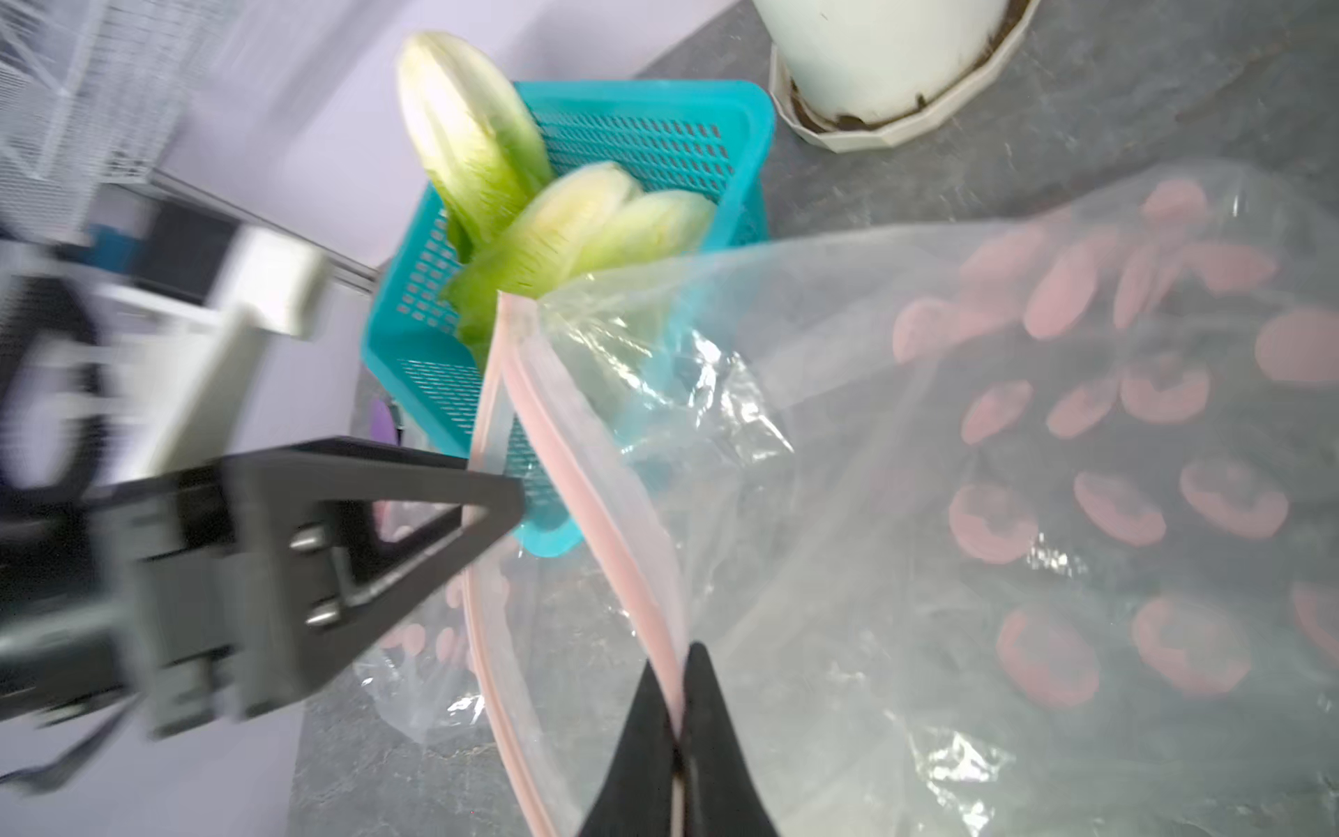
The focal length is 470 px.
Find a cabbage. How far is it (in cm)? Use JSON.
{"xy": [476, 137], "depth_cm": 37.1}
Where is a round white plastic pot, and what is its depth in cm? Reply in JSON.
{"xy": [876, 56], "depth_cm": 26.5}
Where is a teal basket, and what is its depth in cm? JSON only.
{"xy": [685, 134], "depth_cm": 29.9}
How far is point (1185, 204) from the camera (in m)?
0.219
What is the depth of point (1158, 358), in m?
0.210
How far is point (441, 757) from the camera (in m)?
0.409
